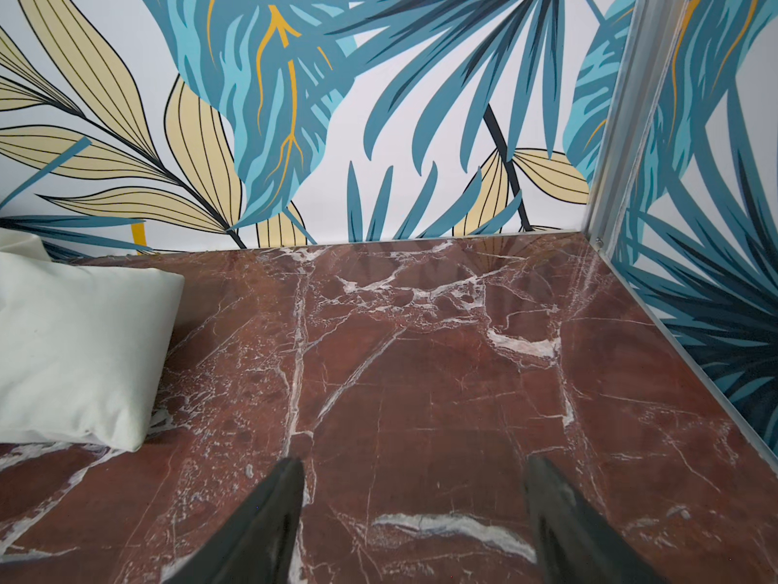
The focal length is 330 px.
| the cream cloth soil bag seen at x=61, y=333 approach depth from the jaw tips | 12.5 cm |
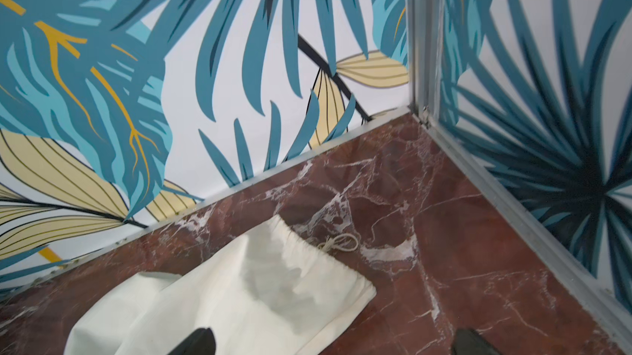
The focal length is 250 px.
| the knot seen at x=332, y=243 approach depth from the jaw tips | 19.2 cm |
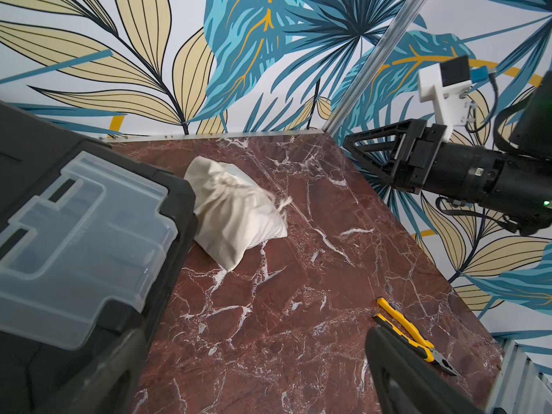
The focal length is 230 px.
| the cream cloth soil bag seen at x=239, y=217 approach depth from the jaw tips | 24.5 cm |
